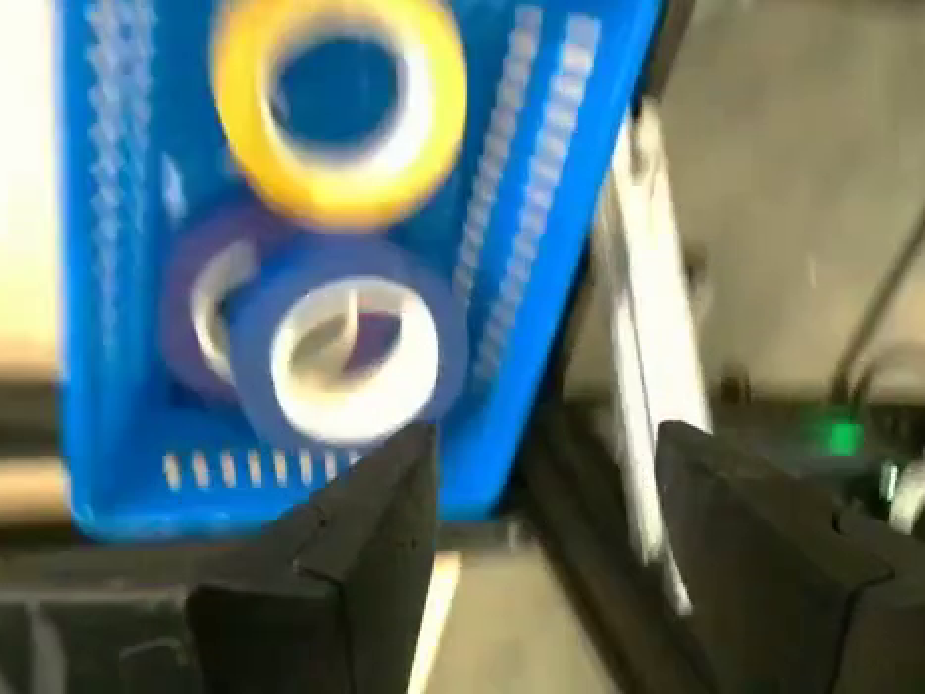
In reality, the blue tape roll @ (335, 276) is 6.3 cm wide.
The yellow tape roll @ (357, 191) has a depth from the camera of 17.1 cm.
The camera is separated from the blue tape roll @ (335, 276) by 16.6 cm.
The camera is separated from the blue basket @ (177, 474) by 17.6 cm.
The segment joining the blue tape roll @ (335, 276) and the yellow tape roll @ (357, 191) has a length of 2.4 cm.
